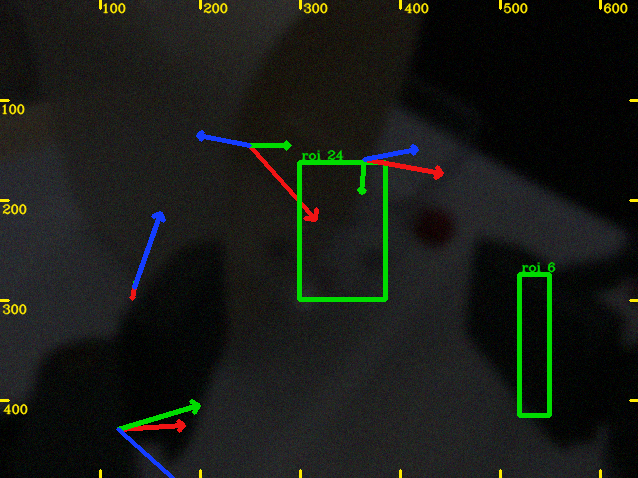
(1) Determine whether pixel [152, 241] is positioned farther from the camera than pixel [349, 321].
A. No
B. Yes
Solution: A
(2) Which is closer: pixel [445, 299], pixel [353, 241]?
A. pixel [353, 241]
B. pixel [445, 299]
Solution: A
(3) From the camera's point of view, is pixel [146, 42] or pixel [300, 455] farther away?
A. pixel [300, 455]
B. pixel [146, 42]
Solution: A
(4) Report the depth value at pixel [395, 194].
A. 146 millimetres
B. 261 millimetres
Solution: B
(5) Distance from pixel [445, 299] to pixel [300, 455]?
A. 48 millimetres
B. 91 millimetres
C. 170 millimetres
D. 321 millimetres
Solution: C
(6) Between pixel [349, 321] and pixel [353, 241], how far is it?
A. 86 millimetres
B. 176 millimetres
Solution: B
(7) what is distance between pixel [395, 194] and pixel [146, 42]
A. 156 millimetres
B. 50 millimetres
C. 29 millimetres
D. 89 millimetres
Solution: A
